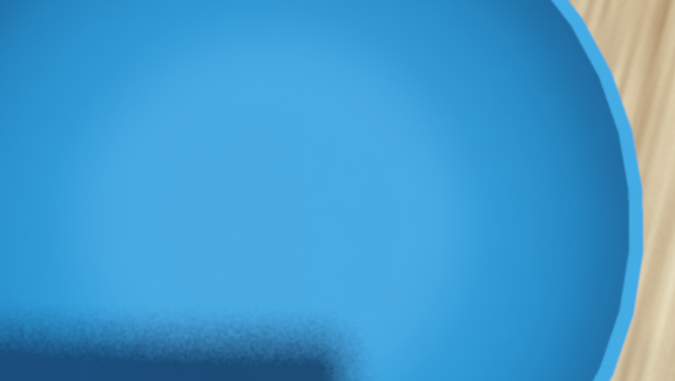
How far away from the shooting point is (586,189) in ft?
0.617

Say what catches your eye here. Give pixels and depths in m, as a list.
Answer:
- bowl [265,197]: 0.203 m

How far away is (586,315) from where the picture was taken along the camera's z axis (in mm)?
182

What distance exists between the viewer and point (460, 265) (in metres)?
0.204

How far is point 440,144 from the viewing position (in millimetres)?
208

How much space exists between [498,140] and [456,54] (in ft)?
0.072

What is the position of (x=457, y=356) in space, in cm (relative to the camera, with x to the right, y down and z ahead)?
(2.7, 3.7, 19.7)

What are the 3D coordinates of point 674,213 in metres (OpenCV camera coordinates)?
(0.085, 0.006, 0.221)

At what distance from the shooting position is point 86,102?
19.5 centimetres

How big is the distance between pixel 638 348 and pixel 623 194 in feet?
0.181

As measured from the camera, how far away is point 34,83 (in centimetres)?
18.6

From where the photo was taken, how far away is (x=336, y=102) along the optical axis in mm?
209

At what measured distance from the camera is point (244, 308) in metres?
0.199
